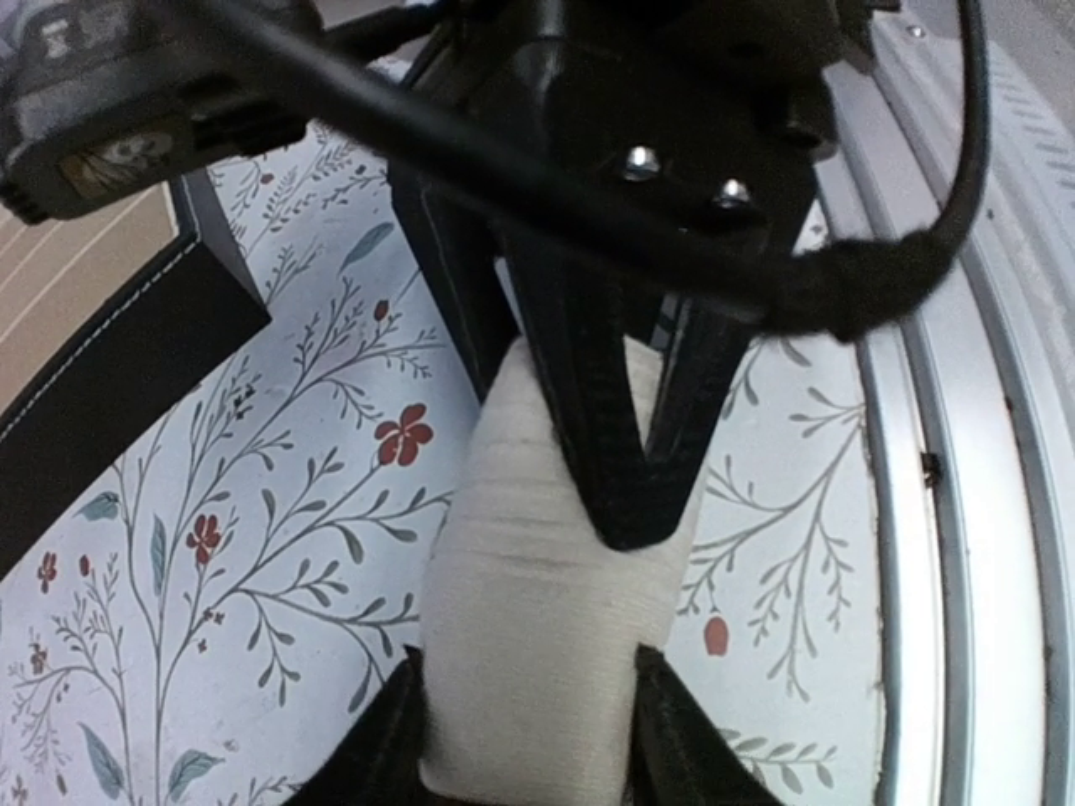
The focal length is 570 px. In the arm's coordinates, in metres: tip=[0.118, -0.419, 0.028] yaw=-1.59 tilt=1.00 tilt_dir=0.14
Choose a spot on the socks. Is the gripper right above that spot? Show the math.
Socks: at (538, 605)
Where the gripper would land: (534, 684)
Error right in the picture ≈ 0.005 m
Error up in the picture ≈ 0.012 m
Picture right, in the arm's axes = (cos(yaw), sin(yaw)) = (cos(-1.59), sin(-1.59)) = (-0.019, -1.000)
Picture up, in the arm's axes = (-sin(yaw), cos(yaw)) = (1.000, -0.019)
Move = error right × picture right + error up × picture up = 0.005 × (-0.019, -1.000) + 0.012 × (1.000, -0.019) = (0.012, -0.005) m
New position = tip + move = (0.118, -0.419) + (0.012, -0.005) = (0.130, -0.424) m
Distance to move = √(0.012² + (-0.005)²) = 0.013 m
Lined up (within 0.02 m)? 0.013 < 0.02, so yes
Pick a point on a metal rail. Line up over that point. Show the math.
Metal rail: at (939, 504)
Where the gripper would land: (534, 684)
Error right in the picture ≈ 0.091 m
Error up in the picture ≈ 0.031 m
Picture right, in the arm's axes = (cos(yaw), sin(yaw)) = (cos(-1.59), sin(-1.59)) = (-0.019, -1.000)
Picture up, in the arm's axes = (-sin(yaw), cos(yaw)) = (1.000, -0.019)
Move = error right × picture right + error up × picture up = 0.091 × (-0.019, -1.000) + 0.031 × (1.000, -0.019) = (0.029, -0.092) m
New position = tip + move = (0.118, -0.419) + (0.029, -0.092) = (0.147, -0.511) m
Distance to move = √(0.029² + (-0.092)²) = 0.096 m
Already lined up (within 0.02 m)? 0.096 ≥ 0.02, so no
